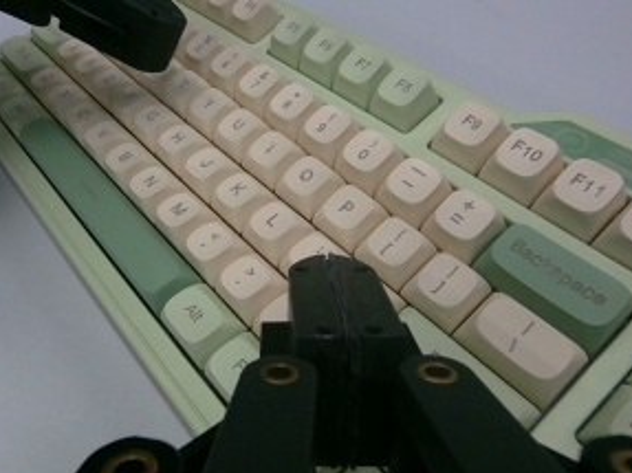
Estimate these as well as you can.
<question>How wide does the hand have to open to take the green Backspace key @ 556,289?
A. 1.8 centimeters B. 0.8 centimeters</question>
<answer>A</answer>
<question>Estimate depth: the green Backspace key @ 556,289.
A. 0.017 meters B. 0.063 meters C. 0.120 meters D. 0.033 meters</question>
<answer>C</answer>
